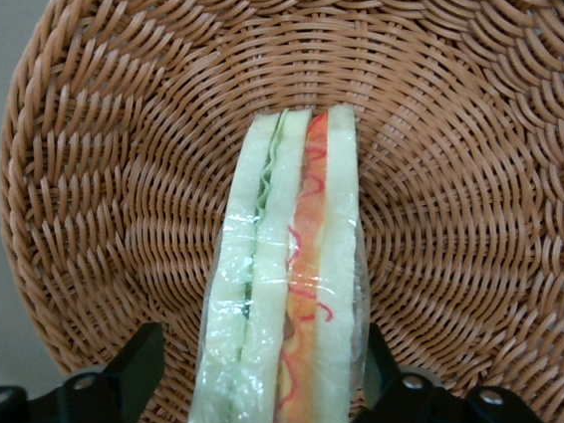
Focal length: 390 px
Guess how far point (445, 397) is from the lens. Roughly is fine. 0.11 m
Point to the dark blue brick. I don't see any dark blue brick in this image.
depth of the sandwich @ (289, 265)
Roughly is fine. 0.13 m
